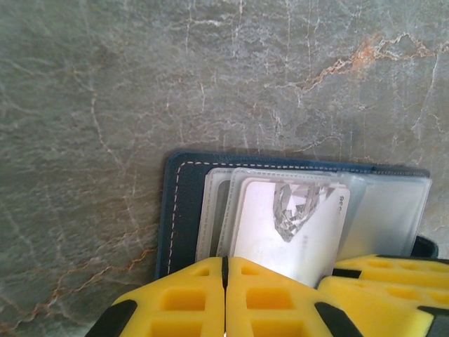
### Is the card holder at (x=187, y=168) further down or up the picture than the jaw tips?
Up

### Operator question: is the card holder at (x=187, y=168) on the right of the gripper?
No

